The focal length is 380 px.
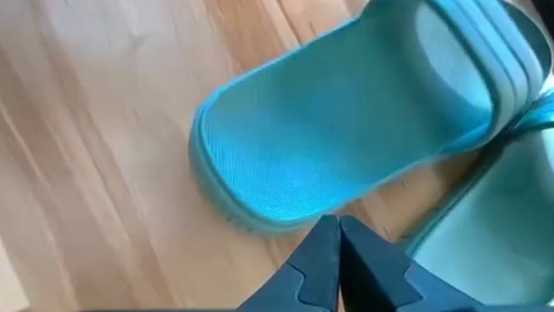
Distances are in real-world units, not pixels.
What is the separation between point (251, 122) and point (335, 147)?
0.05 m

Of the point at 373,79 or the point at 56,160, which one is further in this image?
the point at 373,79

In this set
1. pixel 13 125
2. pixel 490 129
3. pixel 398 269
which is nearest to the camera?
pixel 398 269

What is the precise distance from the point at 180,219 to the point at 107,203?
35 millimetres

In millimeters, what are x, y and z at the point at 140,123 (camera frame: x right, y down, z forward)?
(-70, -16, 199)

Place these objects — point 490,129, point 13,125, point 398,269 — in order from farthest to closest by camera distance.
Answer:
point 490,129, point 13,125, point 398,269

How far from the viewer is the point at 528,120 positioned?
0.23m

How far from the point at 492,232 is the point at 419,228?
0.04 meters

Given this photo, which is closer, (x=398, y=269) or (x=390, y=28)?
(x=398, y=269)

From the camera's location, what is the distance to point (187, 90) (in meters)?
0.21

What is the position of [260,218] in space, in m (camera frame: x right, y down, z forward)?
(-0.008, 0.031, 0.186)

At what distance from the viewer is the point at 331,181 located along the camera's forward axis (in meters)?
0.20

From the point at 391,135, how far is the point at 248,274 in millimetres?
111

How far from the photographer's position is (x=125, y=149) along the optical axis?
7.64 inches

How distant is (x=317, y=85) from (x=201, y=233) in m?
0.10

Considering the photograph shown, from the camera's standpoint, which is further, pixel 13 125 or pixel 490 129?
pixel 490 129

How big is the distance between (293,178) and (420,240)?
0.255 feet

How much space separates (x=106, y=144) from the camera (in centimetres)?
19.2

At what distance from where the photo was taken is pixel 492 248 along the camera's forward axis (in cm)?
20.8

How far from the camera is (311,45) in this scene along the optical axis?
0.22 m

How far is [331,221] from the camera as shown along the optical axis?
97 mm

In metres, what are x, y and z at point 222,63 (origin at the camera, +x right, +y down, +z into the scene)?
(-0.031, -0.053, 0.221)

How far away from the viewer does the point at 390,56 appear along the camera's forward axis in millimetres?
227
